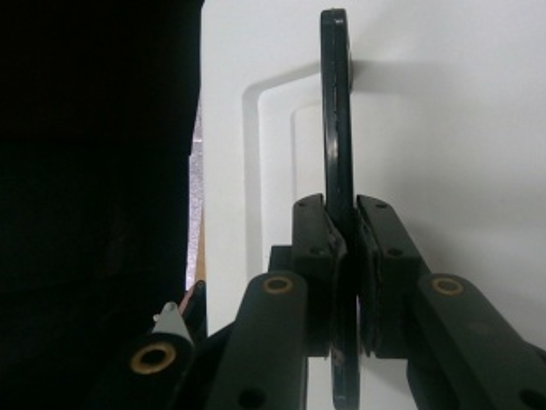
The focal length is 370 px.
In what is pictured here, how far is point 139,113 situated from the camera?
105.5 centimetres

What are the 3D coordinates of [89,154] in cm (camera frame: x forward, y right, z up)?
(100.2, -46.9, 13.0)

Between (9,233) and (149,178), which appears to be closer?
(9,233)

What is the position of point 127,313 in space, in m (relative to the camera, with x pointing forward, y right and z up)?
(1.106, -0.415, -0.311)

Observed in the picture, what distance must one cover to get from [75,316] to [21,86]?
22.69 inches

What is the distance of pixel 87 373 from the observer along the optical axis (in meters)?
1.041

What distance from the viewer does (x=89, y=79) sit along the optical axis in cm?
96.2

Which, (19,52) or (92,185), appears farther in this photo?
(92,185)

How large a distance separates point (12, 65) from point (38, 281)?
498 mm

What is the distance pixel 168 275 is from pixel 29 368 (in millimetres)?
391

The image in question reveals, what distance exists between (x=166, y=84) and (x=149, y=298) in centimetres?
62.6

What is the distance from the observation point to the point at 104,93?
0.991 metres

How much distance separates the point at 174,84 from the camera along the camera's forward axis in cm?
108.7

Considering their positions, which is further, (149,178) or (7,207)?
(149,178)

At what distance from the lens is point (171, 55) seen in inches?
41.60

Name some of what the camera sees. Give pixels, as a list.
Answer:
- handle [336,103]

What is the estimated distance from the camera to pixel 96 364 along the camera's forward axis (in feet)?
3.462

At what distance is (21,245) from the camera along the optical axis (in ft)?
3.043
